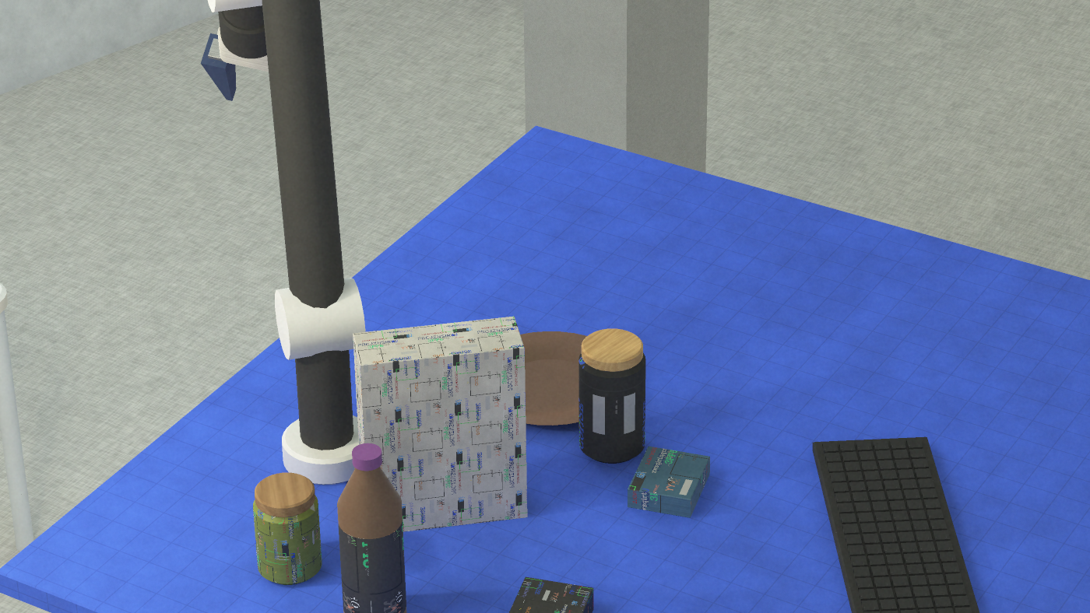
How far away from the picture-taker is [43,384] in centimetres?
493.2

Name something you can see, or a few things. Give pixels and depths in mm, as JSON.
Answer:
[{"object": "keyboard", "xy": [892, 527], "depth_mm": 3182}, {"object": "box", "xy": [669, 481], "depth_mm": 3243}]

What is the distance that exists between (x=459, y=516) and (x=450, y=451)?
8.9 cm

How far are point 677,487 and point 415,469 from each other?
292 mm

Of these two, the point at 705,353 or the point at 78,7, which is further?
the point at 78,7

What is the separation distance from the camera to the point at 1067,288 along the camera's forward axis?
3618 mm

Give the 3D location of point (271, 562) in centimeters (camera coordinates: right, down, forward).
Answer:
(-28.9, 27.0, 311.7)

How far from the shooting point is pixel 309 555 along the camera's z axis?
3121 millimetres

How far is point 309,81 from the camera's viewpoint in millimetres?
3085

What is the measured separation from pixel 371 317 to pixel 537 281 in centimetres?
21.6

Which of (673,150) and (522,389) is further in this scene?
(673,150)

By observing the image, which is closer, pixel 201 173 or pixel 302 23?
pixel 302 23

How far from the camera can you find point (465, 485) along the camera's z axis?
3194 mm

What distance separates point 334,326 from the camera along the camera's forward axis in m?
3.19

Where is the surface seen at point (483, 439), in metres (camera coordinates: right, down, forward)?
(-0.066, 0.143, 3.166)

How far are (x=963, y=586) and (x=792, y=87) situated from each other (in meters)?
2.79

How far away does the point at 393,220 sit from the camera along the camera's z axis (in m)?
5.37

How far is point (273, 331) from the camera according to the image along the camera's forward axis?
16.613 ft
